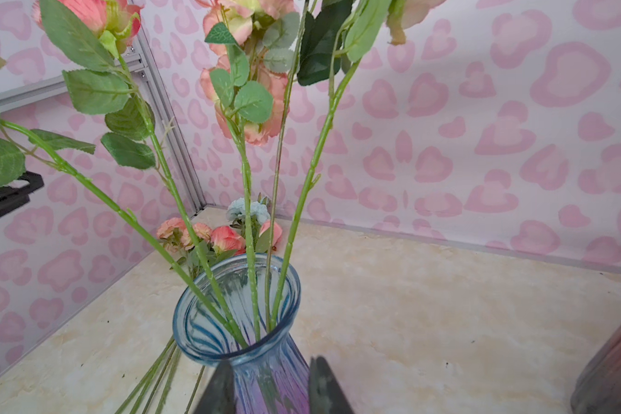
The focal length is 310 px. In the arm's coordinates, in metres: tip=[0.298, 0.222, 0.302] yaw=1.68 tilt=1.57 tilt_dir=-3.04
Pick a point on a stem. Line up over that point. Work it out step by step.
Stem: at (295, 65)
Going straight down, the gripper lands: below the image
Gap right in the image ≈ 0.041 m
Gap up in the image ≈ 0.208 m
Image right, in the arm's axes = (cos(yaw), sin(yaw)) = (cos(1.68), sin(1.68)) = (-0.109, 0.994)
Image up, in the arm's axes = (-sin(yaw), cos(yaw)) = (-0.994, -0.109)
Move = gap right × image right + gap up × image up = 0.041 × (-0.109, 0.994) + 0.208 × (-0.994, -0.109) = (-0.211, 0.018) m
Goal = tip + move = (0.298, 0.222) + (-0.211, 0.018) = (0.087, 0.240) m
Distance to move = √((-0.211)² + 0.018²) = 0.212 m
Lined up before moving (within 0.02 m)? 0.212 ≥ 0.02, so no
